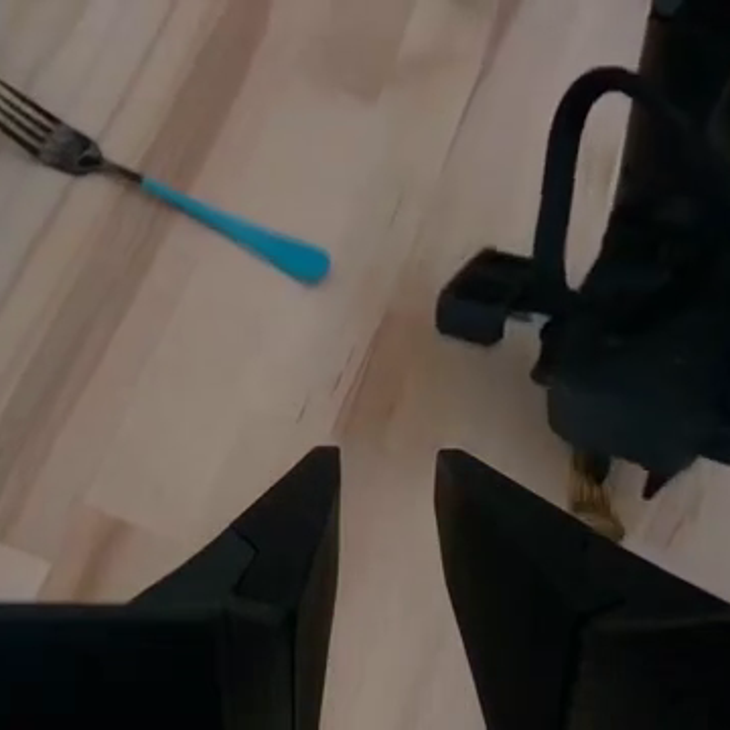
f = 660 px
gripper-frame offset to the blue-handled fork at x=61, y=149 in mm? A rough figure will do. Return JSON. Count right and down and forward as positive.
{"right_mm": -141, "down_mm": -49, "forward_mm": 228}
